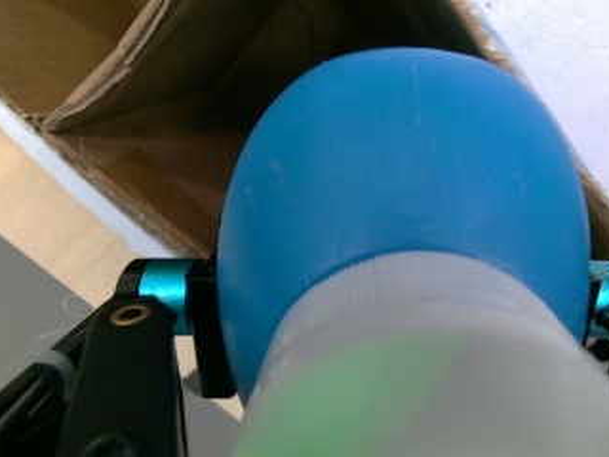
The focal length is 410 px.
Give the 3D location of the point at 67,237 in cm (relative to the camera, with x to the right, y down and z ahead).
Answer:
(-18.2, 0.7, 33.2)

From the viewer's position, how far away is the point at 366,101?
0.268 feet

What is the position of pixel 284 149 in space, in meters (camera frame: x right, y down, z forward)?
(-0.004, -0.016, 0.085)

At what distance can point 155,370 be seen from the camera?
74 millimetres

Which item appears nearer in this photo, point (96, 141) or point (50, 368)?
point (50, 368)

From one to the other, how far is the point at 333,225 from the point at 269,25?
0.202 metres

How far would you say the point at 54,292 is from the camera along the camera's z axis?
46.57 inches

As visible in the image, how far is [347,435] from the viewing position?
2.02 inches

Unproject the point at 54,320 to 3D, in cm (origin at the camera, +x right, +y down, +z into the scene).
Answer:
(-70.5, 26.1, 122.2)

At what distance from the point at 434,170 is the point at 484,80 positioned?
0.92 inches

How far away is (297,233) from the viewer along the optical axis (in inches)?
3.20

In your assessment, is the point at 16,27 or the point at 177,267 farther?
the point at 16,27

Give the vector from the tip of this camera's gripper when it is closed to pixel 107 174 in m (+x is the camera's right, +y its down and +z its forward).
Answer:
(-0.071, -0.022, 0.002)

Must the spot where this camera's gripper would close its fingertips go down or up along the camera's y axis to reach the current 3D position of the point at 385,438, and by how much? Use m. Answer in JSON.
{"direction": "down", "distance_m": 0.018}

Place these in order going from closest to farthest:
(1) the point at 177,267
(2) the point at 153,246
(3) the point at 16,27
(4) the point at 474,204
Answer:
(4) the point at 474,204
(1) the point at 177,267
(3) the point at 16,27
(2) the point at 153,246

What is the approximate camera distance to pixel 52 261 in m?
0.342

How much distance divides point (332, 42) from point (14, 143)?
0.777 ft

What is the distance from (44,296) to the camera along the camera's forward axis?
3.898 feet

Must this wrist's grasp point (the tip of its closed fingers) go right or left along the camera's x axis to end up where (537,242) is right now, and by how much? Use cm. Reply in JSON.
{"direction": "right", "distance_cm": 2.7}

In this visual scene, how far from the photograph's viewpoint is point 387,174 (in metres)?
0.078

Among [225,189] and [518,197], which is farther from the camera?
[225,189]

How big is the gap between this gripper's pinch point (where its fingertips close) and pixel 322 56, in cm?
17.3

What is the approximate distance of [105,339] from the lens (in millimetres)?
81

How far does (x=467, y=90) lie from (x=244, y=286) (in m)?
0.061

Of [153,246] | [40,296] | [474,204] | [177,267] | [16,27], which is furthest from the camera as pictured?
[40,296]

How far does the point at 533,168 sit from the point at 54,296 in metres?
1.341
